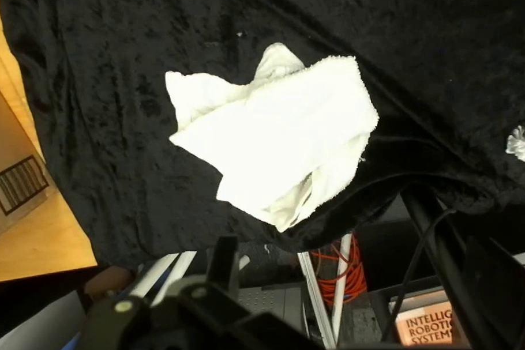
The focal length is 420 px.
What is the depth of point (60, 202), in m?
0.487
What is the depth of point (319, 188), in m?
0.417
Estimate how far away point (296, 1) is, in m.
0.389
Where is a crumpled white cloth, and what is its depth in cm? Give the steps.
Pixel: (284, 138)
Opposite edges: (200, 159), (376, 111)
Span in pixels = sqrt((376 - 200)^2 + (159 - 111)^2) = 182 px
Actual span: about 17.1 cm
Depth = focal length * actual span / span in pixels = 420 * 17.1 / 182 = 39.5 cm
